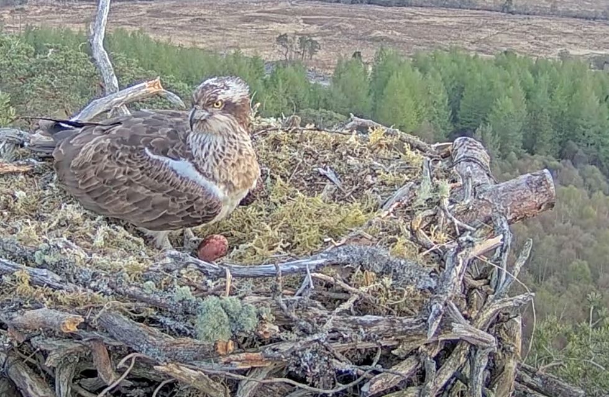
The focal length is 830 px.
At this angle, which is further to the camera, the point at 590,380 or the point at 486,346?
the point at 590,380

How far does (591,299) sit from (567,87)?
385 inches

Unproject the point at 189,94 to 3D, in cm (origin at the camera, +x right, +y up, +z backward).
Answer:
(-140, 127, -1009)

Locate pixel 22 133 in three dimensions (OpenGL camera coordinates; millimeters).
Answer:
(-1515, 350, -4453)

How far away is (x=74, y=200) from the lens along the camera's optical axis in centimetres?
404

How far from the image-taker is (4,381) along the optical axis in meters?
3.15

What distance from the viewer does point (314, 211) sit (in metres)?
3.98

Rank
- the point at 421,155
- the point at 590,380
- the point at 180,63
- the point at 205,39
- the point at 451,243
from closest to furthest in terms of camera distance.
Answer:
the point at 451,243, the point at 421,155, the point at 590,380, the point at 180,63, the point at 205,39

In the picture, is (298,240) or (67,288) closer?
(67,288)

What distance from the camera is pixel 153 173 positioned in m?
3.91

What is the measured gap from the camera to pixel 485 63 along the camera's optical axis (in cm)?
2081

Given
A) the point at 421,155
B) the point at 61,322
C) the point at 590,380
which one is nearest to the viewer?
the point at 61,322

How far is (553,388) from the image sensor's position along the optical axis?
3336 millimetres

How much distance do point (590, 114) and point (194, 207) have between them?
51.9 ft

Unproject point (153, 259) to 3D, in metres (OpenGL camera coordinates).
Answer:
(-0.63, -0.25, -3.47)

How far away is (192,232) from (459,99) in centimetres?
1437

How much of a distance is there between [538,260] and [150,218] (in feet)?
34.3

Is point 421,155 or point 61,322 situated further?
point 421,155

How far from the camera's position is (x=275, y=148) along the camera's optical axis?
4738mm

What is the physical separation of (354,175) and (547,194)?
1.02 m

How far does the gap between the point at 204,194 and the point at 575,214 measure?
510 inches

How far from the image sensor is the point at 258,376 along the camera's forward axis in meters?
2.84

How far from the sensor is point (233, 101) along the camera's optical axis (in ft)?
12.6
